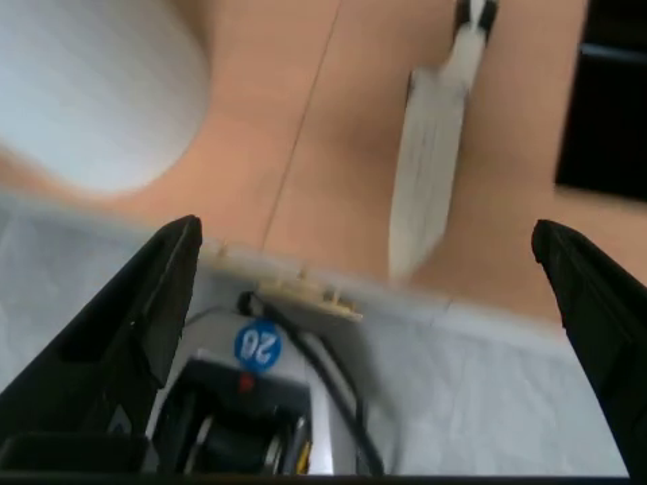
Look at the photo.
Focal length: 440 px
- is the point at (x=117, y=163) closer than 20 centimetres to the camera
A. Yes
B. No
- B.
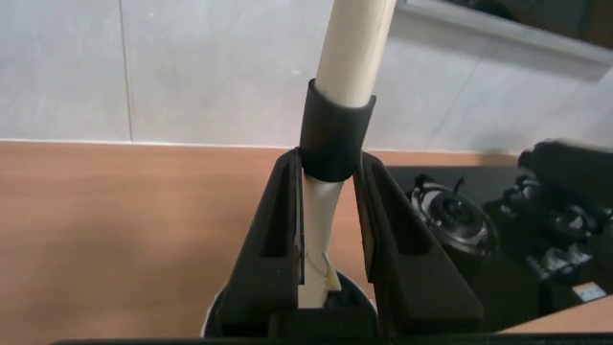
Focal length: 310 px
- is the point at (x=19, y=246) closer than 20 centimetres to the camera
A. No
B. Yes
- A.
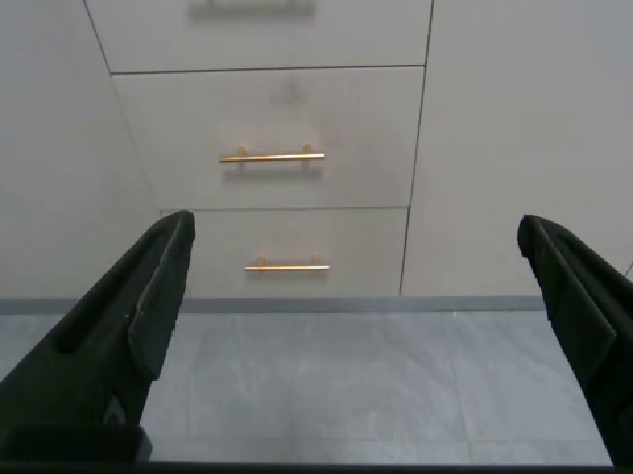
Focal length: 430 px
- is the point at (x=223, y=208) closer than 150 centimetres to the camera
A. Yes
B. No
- A.
